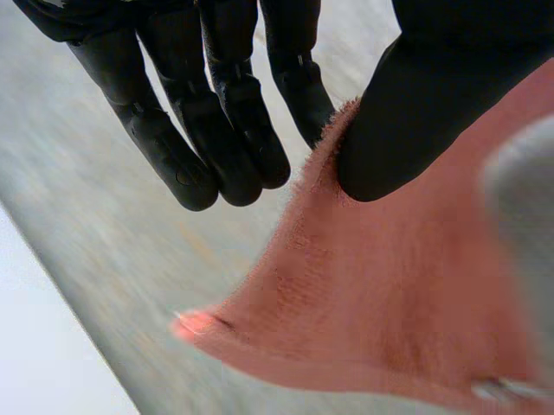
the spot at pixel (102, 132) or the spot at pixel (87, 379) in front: the spot at pixel (87, 379)
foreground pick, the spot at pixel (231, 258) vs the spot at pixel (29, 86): the spot at pixel (231, 258)
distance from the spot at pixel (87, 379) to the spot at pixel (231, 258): 29 centimetres
